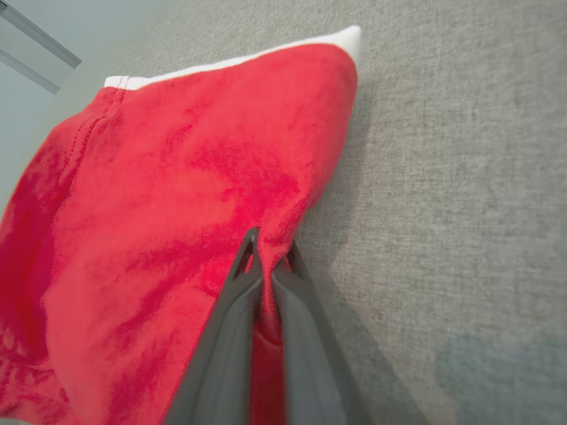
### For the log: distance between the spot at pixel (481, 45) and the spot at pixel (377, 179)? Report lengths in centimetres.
It comes to 5.6cm.

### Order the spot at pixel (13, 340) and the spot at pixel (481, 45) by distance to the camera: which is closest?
That would be the spot at pixel (481, 45).

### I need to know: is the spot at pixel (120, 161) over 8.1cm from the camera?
yes

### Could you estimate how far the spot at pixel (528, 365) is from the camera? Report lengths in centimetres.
Its depth is about 7.2cm.

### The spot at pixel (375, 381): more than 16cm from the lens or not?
no

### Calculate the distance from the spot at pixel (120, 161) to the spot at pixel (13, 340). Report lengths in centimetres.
It's about 12.3cm.

